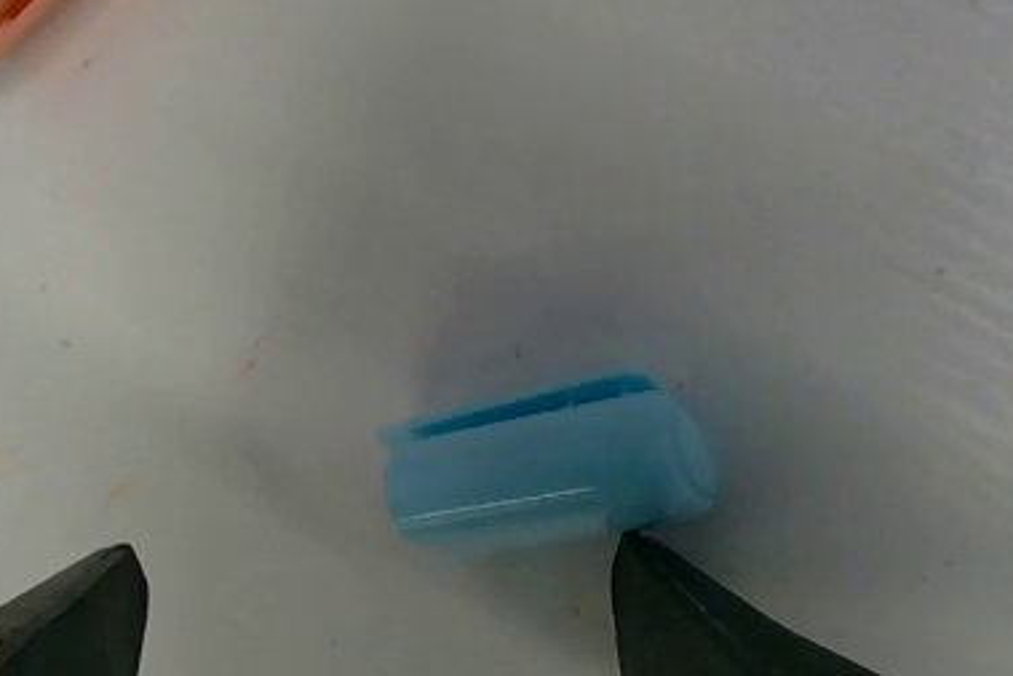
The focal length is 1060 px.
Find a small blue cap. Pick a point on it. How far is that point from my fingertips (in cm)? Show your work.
Where the fingertips would meet: pixel (377, 567), depth ≈ 14.9 cm
Small blue cap: pixel (602, 455), depth ≈ 13.8 cm
Forward = object depth - fingertip depth = 13.8 - 14.9 = -1.1 cm
Right of the fingertips ≈ 3.0 cm
Down from the fingertips ≈ -1.6 cm
Straight-line distance = sqrt(forward^2 + right^2 + down^2) = sqrt((-1.1)^2 + 3.0^2 + (-1.6)^2) = 3.6 cm
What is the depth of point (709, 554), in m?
0.15
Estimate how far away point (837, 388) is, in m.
0.14
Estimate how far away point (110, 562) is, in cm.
13.4
